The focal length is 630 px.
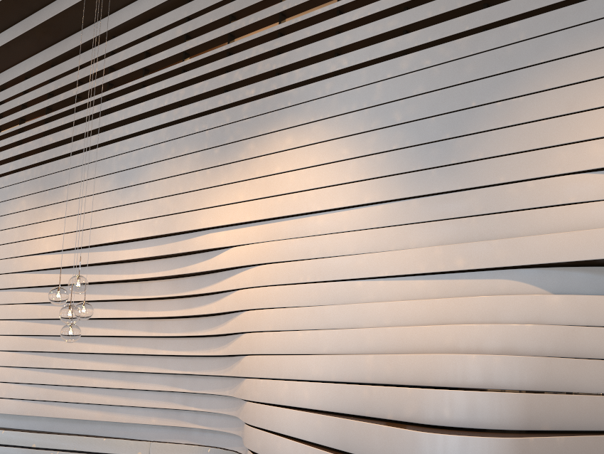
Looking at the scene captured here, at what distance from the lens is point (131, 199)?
20.2 ft

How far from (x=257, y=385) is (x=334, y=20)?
2.87 meters

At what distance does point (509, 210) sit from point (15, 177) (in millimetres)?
5991

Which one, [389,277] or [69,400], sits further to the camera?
[69,400]

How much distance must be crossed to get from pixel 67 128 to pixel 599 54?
562 cm

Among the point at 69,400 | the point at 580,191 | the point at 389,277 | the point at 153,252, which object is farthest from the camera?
the point at 69,400

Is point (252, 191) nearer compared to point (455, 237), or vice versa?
point (455, 237)

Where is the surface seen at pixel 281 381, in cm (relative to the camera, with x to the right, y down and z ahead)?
(-15, 108, 431)

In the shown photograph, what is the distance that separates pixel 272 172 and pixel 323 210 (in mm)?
620

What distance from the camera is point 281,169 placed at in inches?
199

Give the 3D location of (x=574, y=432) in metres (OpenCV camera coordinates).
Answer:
(1.35, 1.01, 3.01)

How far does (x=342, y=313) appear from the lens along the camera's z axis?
4304 mm

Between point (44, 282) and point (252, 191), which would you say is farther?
point (44, 282)

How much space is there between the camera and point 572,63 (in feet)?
12.6

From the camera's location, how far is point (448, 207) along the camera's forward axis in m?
4.13

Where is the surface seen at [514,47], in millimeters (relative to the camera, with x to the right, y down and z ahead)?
(1336, -1116, 4090)

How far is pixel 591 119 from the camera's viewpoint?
3.70 metres

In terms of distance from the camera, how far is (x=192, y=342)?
19.4ft

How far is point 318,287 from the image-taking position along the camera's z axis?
15.0 feet

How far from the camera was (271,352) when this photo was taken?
4654 mm

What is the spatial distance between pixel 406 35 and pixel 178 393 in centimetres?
398

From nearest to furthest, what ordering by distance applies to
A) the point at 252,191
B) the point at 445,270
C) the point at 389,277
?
the point at 445,270 → the point at 389,277 → the point at 252,191

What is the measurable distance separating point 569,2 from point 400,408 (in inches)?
106
